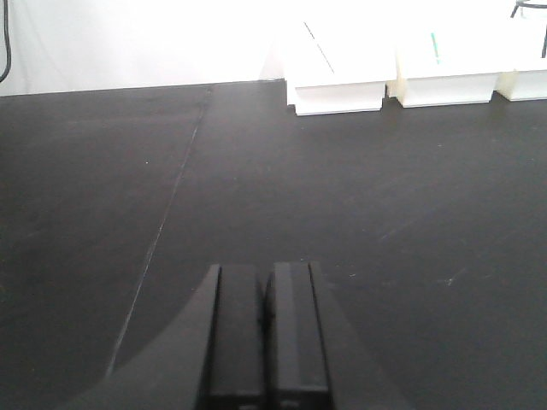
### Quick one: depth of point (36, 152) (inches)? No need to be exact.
It's about 23 inches away.

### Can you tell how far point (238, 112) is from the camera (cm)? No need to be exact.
Close to 67 centimeters.

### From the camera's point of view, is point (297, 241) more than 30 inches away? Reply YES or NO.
NO

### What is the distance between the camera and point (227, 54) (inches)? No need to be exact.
I'd estimate 32 inches.

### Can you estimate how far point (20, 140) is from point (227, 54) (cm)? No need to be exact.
Somewhere around 39 centimeters.

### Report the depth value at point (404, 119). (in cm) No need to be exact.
Point (404, 119) sits about 60 centimeters away.

